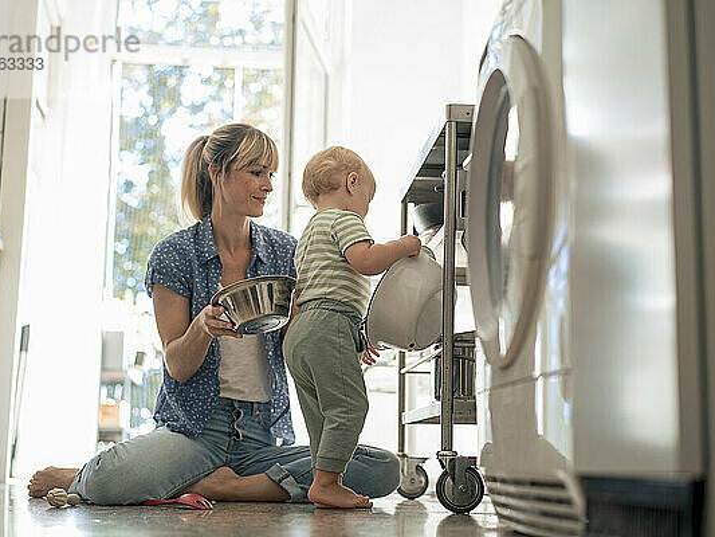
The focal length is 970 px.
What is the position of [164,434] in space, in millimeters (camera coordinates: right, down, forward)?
(-374, 321, 1866)

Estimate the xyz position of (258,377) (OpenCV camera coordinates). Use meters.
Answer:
(-0.20, 0.22, 1.96)

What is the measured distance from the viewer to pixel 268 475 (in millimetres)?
1855

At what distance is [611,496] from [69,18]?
4163 millimetres

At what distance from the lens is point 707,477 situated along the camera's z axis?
662mm

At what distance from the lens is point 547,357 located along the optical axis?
2.81 feet

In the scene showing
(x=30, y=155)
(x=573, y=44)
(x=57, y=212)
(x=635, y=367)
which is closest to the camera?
(x=635, y=367)

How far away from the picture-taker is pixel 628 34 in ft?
2.48

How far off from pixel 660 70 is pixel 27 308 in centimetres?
373

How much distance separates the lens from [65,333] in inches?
167

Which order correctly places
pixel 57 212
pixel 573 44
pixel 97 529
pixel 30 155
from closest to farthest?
pixel 573 44 < pixel 97 529 < pixel 30 155 < pixel 57 212

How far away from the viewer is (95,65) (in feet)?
14.5

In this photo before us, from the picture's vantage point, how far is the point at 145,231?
179 inches

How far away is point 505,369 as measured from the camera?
1.02 meters

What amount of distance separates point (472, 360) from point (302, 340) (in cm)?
39

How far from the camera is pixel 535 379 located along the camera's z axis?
2.93 feet

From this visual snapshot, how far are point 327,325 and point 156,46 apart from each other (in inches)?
133

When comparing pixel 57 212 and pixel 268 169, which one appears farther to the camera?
pixel 57 212

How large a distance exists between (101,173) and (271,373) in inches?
106

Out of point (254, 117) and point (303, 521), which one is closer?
point (303, 521)

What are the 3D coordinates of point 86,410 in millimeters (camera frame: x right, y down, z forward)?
(-1189, 621, 4226)

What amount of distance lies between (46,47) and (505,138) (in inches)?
138

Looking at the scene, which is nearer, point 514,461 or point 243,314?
point 514,461
